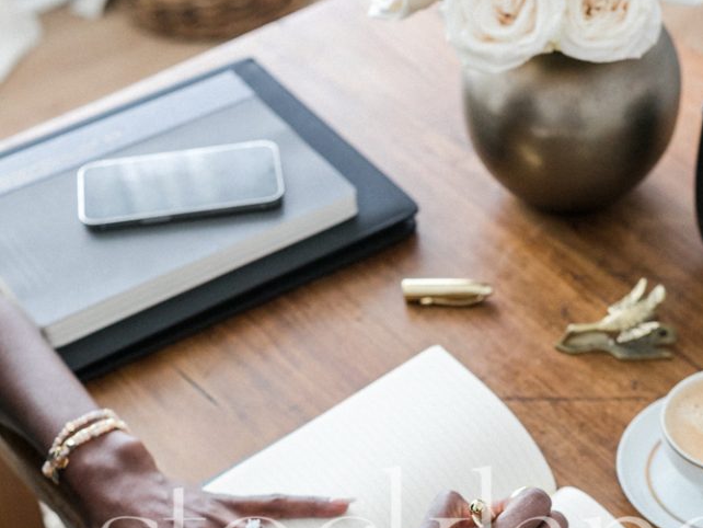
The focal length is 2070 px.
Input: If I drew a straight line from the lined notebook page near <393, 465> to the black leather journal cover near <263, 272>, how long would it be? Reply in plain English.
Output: approx 0.8 ft
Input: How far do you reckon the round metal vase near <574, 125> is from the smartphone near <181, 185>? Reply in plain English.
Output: About 0.9 ft apart.
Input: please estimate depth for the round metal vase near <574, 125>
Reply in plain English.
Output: 4.5 ft from the camera.
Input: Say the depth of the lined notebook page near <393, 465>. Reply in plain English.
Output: Around 4.2 ft.
